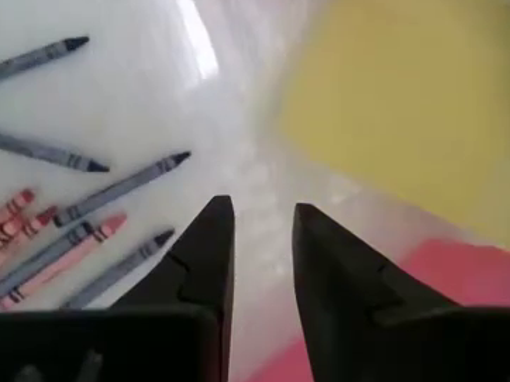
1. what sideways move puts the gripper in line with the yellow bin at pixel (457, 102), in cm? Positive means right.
+15
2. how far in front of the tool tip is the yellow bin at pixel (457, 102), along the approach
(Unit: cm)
20
